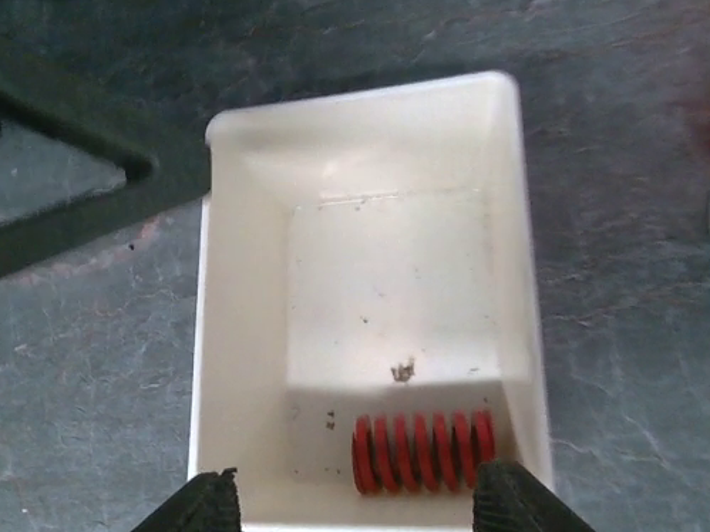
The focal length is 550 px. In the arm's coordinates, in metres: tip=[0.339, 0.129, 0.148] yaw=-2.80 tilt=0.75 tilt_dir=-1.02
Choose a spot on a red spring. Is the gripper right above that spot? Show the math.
Red spring: pixel (444, 453)
Spot straight below the gripper: (407, 472)
Error right in the image ≈ 0.014 m
Error up in the image ≈ 0.007 m
Image right, in the arm's axes = (cos(yaw), sin(yaw)) = (cos(-2.80), sin(-2.80)) = (-0.942, -0.335)
Image up, in the arm's axes = (-sin(yaw), cos(yaw)) = (0.335, -0.942)
Move = error right × image right + error up × image up = 0.014 × (-0.942, -0.335) + 0.007 × (0.335, -0.942) = (-0.011, -0.011) m
New position = tip + move = (0.339, 0.129) + (-0.011, -0.011) = (0.328, 0.118) m
Distance to move = √((-0.011)² + (-0.011)²) = 0.016 m
Lined up (within 0.02 m)? 0.016 < 0.02, so yes
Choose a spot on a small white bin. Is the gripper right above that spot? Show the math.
Small white bin: pixel (367, 236)
Spot straight below the gripper: (407, 472)
Error right in the image ≈ -0.016 m
Error up in the image ≈ 0.100 m
Image right, in the arm's axes = (cos(yaw), sin(yaw)) = (cos(-2.80), sin(-2.80)) = (-0.942, -0.335)
Image up, in the arm's axes = (-sin(yaw), cos(yaw)) = (0.335, -0.942)
Move = error right × image right + error up × image up = -0.016 × (-0.942, -0.335) + 0.100 × (0.335, -0.942) = (0.049, -0.089) m
New position = tip + move = (0.339, 0.129) + (0.049, -0.089) = (0.388, 0.040) m
Distance to move = √(0.049² + (-0.089)²) = 0.102 m
Lined up (within 0.02 m)? 0.102 ≥ 0.02, so no
